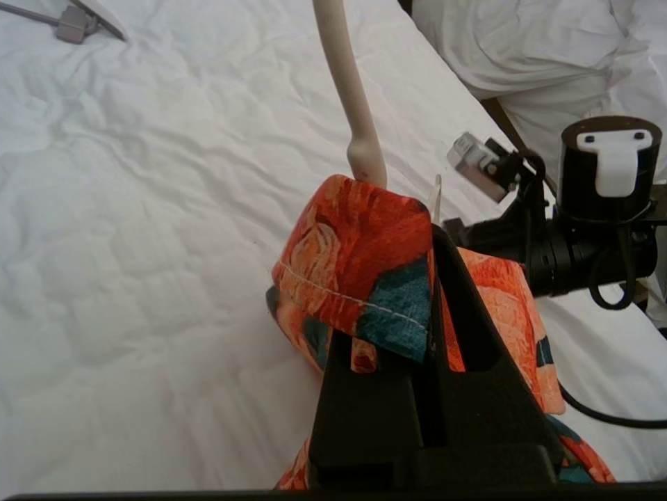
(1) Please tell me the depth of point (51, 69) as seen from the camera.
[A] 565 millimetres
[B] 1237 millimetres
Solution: A
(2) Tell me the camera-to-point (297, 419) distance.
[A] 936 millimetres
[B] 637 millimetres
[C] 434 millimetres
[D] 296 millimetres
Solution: C
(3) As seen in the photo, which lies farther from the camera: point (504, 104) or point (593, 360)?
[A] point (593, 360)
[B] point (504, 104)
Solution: B
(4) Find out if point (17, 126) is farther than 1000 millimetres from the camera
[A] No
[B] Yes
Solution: A
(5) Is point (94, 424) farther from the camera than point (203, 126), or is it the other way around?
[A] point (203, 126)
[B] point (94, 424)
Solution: A
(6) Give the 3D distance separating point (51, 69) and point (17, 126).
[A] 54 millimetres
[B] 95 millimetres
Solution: B
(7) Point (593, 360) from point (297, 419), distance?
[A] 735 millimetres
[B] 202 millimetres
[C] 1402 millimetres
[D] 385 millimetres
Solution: D
